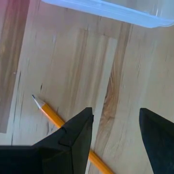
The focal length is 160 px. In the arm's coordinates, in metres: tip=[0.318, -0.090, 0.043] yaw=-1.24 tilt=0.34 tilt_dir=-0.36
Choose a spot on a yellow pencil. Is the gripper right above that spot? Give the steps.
Yellow pencil: pixel (53, 117)
Going straight down, the gripper lands at: (102, 101)
Error right in the picture ≈ -0.050 m
Error up in the picture ≈ -0.013 m
Picture right, in the arm's axes = (cos(yaw), sin(yaw)) = (cos(-1.24), sin(-1.24)) = (0.325, -0.946)
Picture up, in the arm's axes = (-sin(yaw), cos(yaw)) = (0.946, 0.325)
Move = error right × picture right + error up × picture up = -0.050 × (0.325, -0.946) + (-0.013) × (0.946, 0.325) = (-0.029, 0.043) m
New position = tip + move = (0.318, -0.090) + (-0.029, 0.043) = (0.289, -0.047) m
Length of the move = √((-0.029)² + 0.043²) = 0.052 m
Lined up (within 0.02 m)? 0.052 ≥ 0.02, so no
